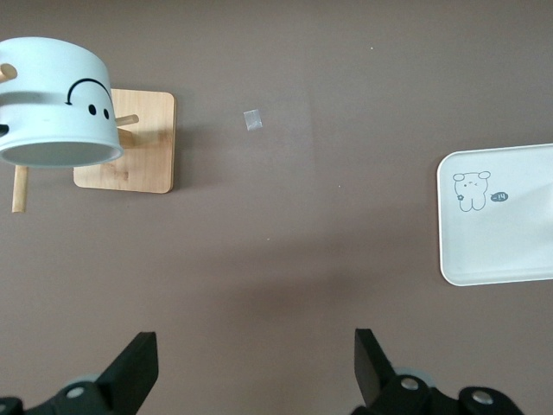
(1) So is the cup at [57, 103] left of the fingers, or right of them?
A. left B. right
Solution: A. left
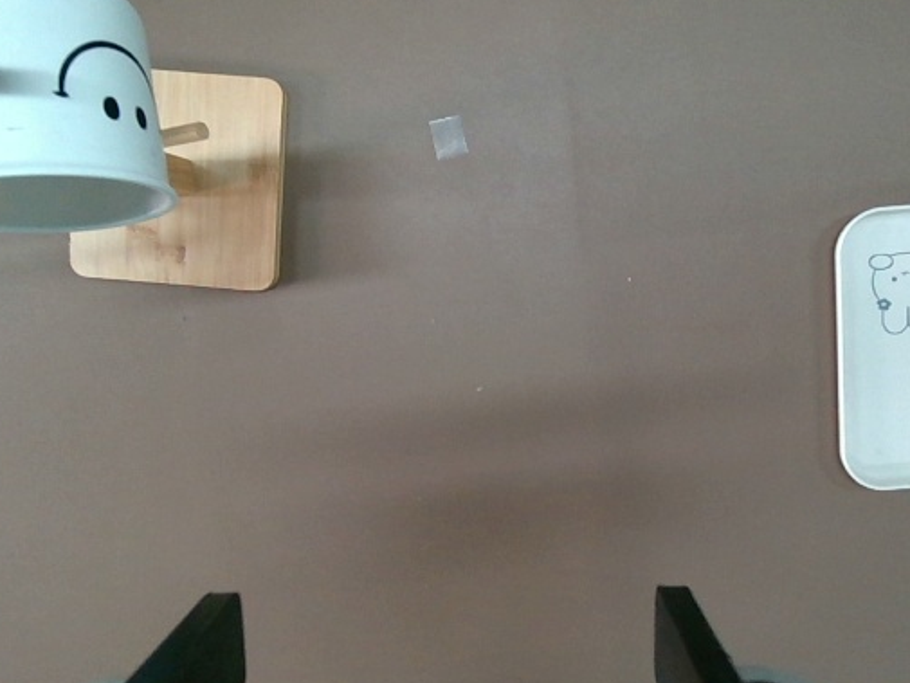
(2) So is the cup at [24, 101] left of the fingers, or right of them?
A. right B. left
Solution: B. left
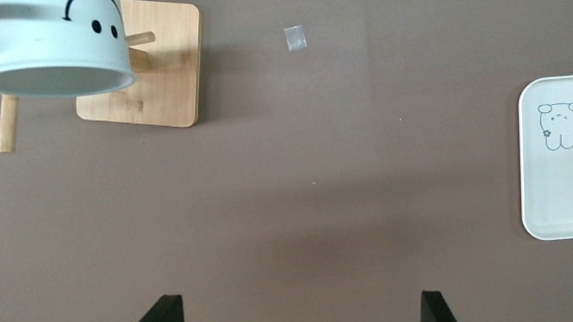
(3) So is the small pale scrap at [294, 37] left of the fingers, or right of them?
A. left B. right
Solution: A. left
